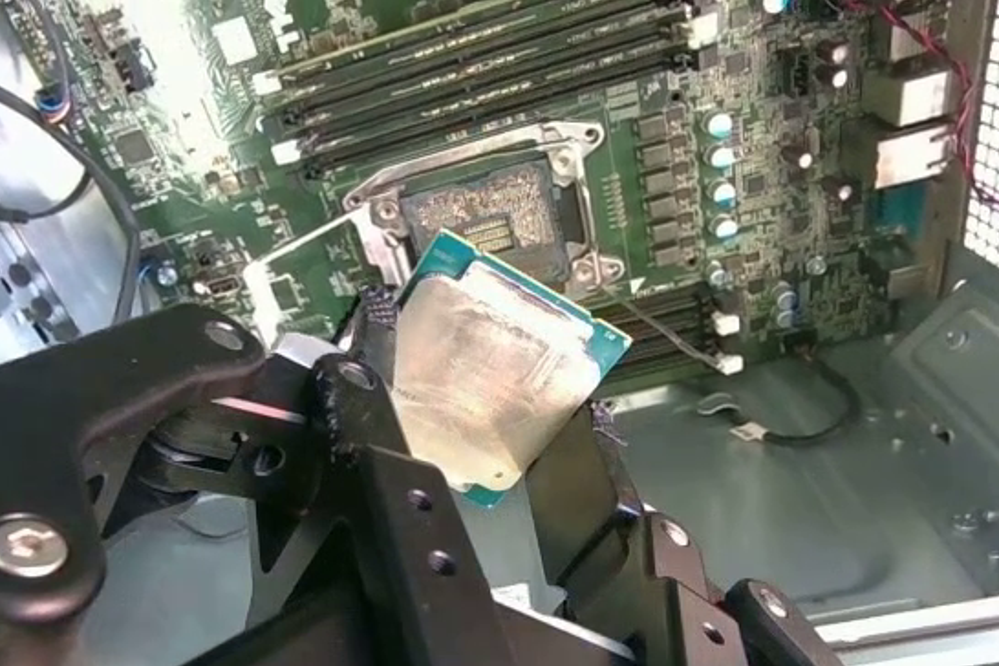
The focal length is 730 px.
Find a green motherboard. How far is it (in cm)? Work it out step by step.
Pixel: (644, 149)
Opposite edges: (127, 186), (923, 186)
Size in pixels = 923 - 127 = 796 px
True size ≈ 30.3 cm
Distance = focal length · true size / size in pixels = 730 · 30.3 / 796 = 27.8 cm
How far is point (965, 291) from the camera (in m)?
0.252
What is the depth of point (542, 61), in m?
0.255
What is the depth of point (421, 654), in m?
0.066
